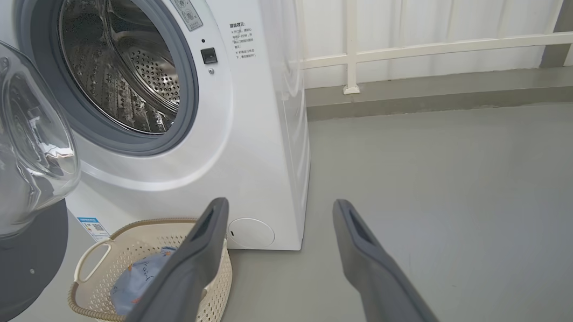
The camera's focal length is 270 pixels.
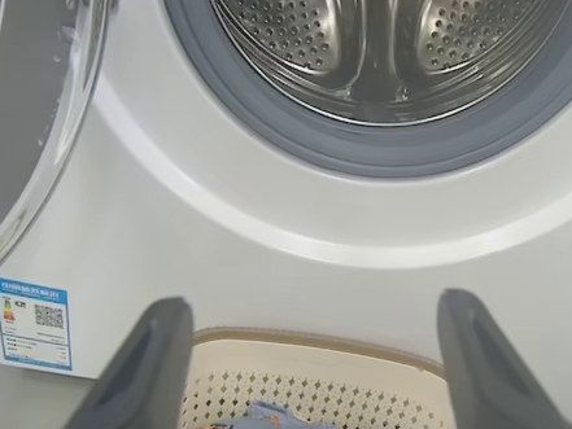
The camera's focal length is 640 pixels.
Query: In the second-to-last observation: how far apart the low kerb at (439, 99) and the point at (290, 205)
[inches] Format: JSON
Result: {"result_in": 35.1}
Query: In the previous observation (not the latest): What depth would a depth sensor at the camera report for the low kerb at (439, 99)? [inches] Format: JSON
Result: {"result_in": 42.6}
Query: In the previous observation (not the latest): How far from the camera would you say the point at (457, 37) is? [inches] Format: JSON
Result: {"result_in": 41.6}
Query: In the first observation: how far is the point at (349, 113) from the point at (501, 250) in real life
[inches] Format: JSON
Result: {"result_in": 28.8}
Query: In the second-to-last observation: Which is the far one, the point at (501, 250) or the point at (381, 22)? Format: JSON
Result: {"result": "point at (381, 22)"}
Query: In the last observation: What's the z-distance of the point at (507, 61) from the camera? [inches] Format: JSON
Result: {"result_in": 17.9}
